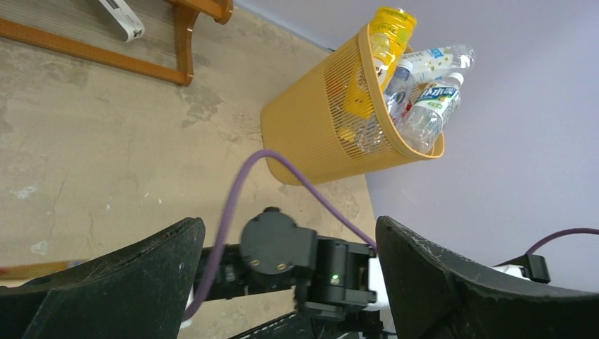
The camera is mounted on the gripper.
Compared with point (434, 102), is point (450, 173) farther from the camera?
Yes

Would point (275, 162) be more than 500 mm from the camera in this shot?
Yes

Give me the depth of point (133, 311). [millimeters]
Around 86 mm

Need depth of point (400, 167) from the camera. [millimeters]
Around 910 mm

